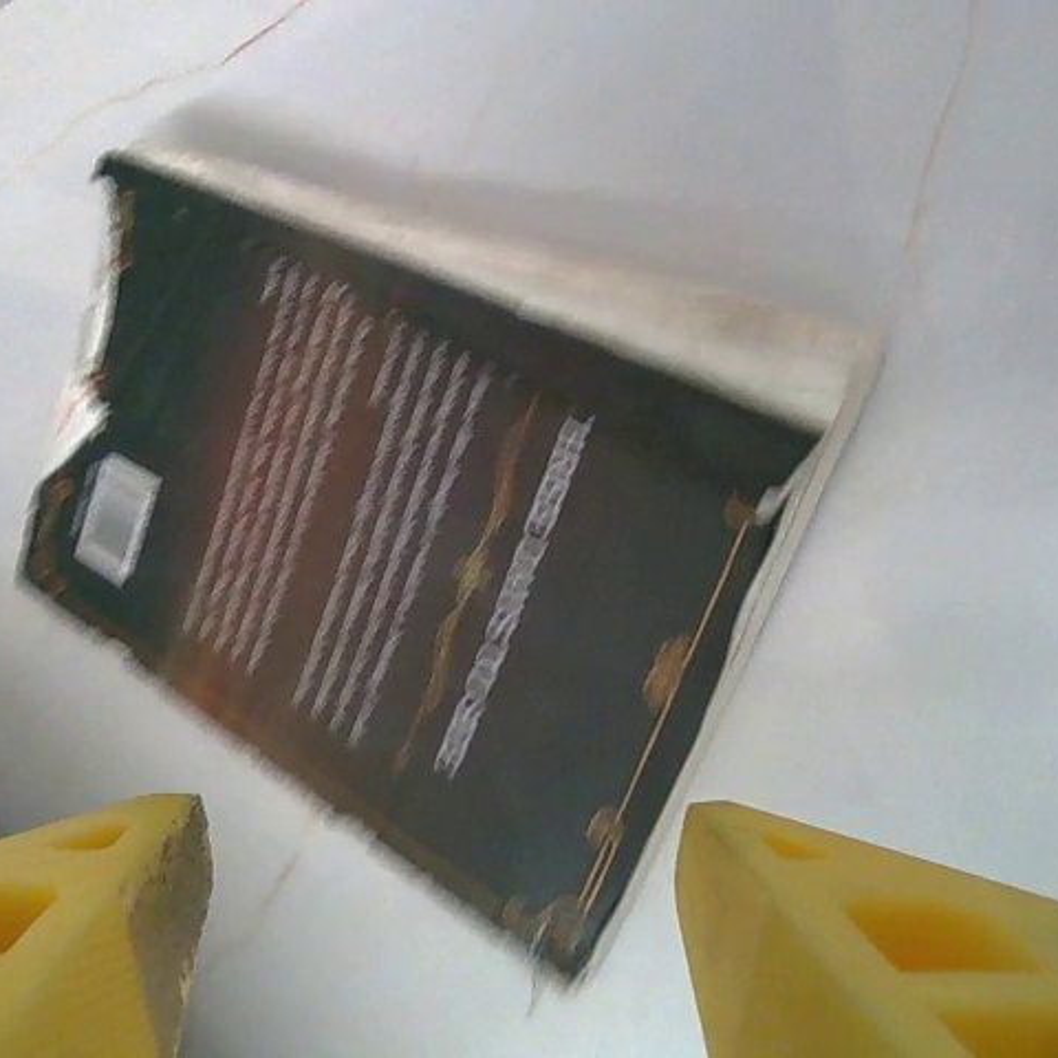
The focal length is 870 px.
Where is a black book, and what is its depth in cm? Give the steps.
Position in the image: (437, 576)
Opposite edges: (336, 812), (491, 239)
Size in pixels = √((491 − 336)² + (812 − 239)²) = 594 px
True size ≈ 14.2 cm
Distance from the camera = focal length × true size / size in pixels = 870 × 14.2 / 594 = 20.8 cm
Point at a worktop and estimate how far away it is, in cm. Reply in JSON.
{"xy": [1021, 552], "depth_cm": 15.2}
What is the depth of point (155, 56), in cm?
27.6
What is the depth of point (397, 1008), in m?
0.207
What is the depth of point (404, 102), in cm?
22.6
